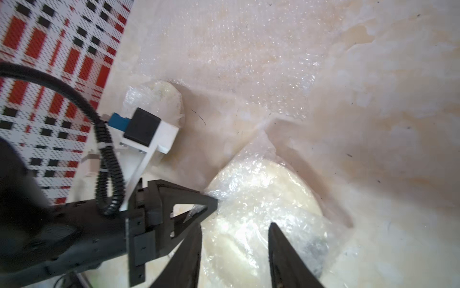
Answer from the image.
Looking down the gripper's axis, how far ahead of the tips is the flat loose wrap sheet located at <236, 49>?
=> approx. 26.5 cm
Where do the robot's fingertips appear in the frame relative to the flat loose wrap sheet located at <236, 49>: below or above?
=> below
